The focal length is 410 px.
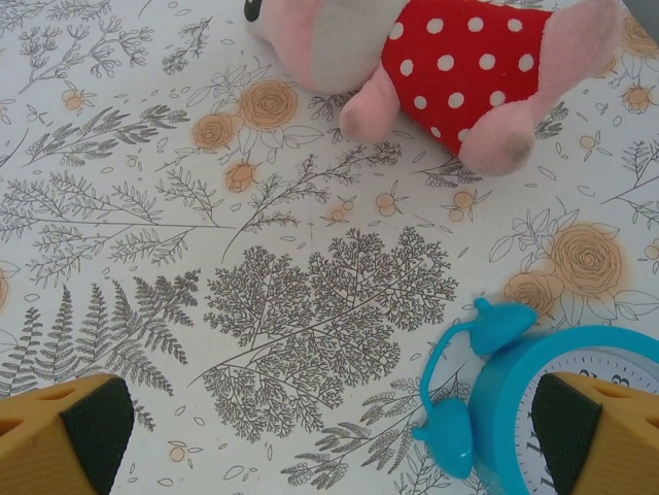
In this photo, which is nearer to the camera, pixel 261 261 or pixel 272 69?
pixel 261 261

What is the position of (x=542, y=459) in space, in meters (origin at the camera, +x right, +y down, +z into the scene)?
(0.095, 0.096, 0.181)

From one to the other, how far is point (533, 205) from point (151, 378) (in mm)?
246

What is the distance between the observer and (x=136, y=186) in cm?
26.0

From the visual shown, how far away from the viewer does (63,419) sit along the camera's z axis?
0.238 feet

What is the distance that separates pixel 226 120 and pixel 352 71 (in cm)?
9.3

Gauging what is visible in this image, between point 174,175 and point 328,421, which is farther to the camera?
point 174,175

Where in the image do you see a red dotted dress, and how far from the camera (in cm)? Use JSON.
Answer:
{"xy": [463, 62], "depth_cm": 20.6}

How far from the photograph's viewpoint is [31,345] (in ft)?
0.768

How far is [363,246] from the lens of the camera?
0.796 feet

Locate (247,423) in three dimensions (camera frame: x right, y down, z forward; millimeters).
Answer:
(-45, 95, 218)

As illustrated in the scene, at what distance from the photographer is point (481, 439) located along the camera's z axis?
0.186 m

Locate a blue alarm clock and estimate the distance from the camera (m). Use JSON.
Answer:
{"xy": [500, 413], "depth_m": 0.178}

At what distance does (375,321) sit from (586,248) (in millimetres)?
132

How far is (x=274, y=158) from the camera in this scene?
26.2 cm

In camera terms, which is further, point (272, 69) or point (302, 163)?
point (272, 69)

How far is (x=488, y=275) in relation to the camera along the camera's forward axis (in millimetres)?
235

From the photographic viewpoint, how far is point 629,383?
0.625 feet

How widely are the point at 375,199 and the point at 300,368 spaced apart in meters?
0.109
